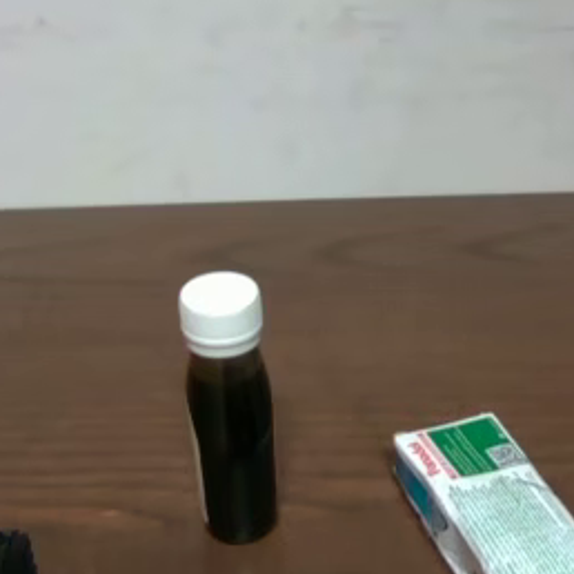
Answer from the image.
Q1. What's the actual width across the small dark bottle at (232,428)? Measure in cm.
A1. 3.0 cm.

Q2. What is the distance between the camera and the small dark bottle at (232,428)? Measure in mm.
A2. 273 mm.

